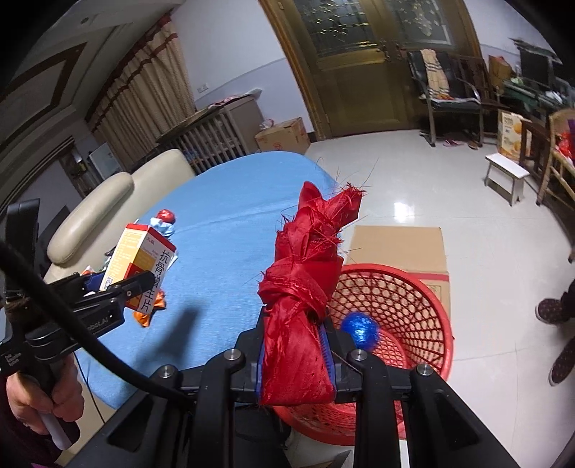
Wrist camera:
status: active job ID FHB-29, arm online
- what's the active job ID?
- The active job ID is FHB-29.
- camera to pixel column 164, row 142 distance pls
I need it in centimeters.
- approx. 205.1 centimetres
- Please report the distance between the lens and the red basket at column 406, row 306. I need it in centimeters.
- approx. 28.3 centimetres
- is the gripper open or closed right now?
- It's closed on a crumpled red wrapper or bag.
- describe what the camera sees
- A robot gripper works in a room beside a blue-covered bed, with a basket on the tiled floor, a second gripper with a box at left, and a door and chairs in the background.
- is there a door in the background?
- Yes, at the top.
